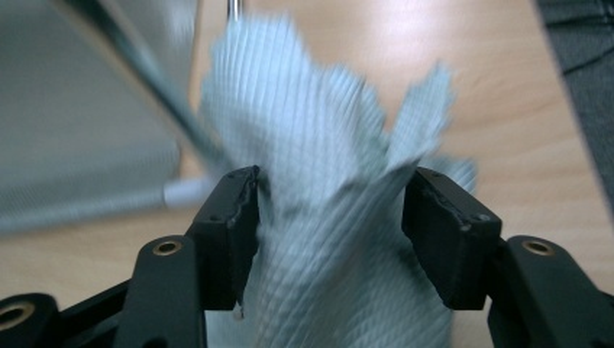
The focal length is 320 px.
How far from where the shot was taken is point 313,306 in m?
0.076

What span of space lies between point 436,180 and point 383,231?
21 mm

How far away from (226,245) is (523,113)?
5.45 inches

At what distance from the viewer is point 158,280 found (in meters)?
0.058

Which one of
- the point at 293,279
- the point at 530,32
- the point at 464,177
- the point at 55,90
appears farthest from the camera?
the point at 55,90

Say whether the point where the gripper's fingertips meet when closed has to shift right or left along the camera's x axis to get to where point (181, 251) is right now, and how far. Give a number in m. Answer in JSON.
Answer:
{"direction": "left", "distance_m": 0.035}

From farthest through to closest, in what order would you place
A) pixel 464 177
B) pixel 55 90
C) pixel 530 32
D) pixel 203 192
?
1. pixel 55 90
2. pixel 530 32
3. pixel 203 192
4. pixel 464 177

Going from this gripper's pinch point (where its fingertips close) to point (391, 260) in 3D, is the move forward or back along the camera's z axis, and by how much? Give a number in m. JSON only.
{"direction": "back", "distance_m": 0.021}

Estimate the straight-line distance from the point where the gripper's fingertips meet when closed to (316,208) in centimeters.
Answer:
3.3

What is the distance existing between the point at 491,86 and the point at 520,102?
1.4 cm

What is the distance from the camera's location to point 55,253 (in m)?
0.138

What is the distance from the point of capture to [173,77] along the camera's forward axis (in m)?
0.185

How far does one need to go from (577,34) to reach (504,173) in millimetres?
1320

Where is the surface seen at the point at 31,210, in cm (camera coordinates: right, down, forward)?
(-13.3, 1.8, 15.1)

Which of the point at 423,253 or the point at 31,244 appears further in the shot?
the point at 31,244

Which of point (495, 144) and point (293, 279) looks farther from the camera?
point (495, 144)

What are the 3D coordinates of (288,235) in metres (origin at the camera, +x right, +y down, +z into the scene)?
(-0.005, 0.016, 0.082)

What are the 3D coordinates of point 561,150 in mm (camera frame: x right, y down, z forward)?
(103, -10, 126)

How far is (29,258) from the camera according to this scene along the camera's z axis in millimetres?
139

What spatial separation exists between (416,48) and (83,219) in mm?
185

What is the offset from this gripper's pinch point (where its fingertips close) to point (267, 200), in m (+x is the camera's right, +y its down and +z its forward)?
(-0.020, 0.001, -0.020)

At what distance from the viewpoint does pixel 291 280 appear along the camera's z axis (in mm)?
77

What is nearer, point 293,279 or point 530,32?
point 293,279

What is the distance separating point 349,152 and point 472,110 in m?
0.090

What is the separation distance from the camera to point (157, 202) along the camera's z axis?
0.470 feet

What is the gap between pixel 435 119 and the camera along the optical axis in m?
0.113

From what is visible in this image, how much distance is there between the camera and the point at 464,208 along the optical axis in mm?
72
